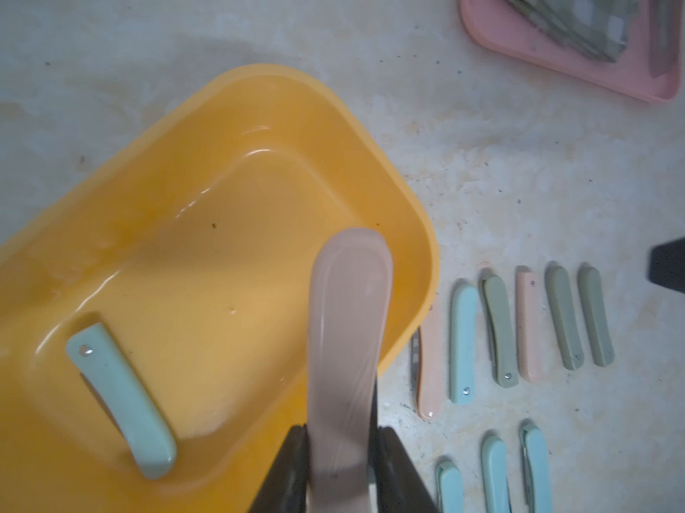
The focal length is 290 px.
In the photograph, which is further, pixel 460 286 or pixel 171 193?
pixel 460 286

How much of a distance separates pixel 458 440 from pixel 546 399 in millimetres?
110

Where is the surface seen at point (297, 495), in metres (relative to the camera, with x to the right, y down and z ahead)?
(-0.011, 0.054, 0.067)

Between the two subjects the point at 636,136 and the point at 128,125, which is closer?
the point at 128,125

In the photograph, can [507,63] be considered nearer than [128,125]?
No

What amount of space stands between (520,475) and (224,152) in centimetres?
37.5

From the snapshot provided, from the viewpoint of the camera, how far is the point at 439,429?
0.817ft

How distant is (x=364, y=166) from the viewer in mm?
179

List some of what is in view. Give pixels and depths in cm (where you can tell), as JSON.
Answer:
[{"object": "yellow-orange rectangular plastic storage box", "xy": [179, 146], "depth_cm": 15.2}, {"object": "mint-green folding fruit knife", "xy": [120, 395], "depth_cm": 16.2}, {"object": "beige marble-patterned tabletop", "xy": [512, 178], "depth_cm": 29.2}, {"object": "flat pink tray", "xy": [535, 53], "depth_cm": 29.8}, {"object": "folded pink plastic-handled fruit knife", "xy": [349, 328]}]

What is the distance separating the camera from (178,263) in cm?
18.5

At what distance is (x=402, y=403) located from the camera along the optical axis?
0.776 feet

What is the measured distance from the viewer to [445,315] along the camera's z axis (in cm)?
25.6

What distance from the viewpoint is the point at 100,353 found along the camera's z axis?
0.161m

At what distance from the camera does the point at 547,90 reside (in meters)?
0.314

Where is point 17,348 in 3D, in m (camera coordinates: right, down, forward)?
(-0.177, 0.046, 0.146)

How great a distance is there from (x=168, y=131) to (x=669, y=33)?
55.2cm

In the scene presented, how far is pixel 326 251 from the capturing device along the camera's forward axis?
0.265ft

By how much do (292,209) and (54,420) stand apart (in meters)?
0.185
